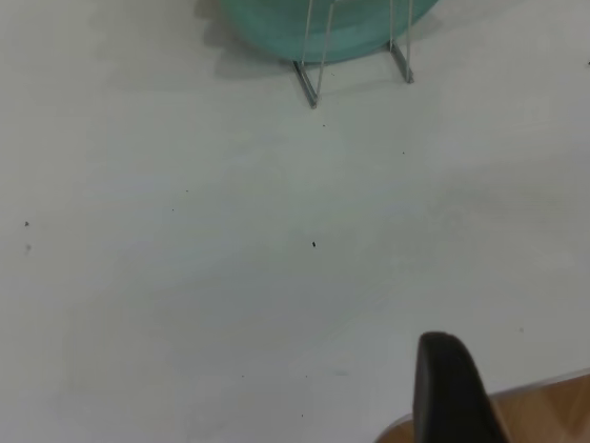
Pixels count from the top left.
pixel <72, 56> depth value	22.5 inches
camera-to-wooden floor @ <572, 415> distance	16.5 inches
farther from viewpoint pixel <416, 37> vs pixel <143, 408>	pixel <416, 37>
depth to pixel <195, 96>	21.6 inches
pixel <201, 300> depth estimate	18.1 inches
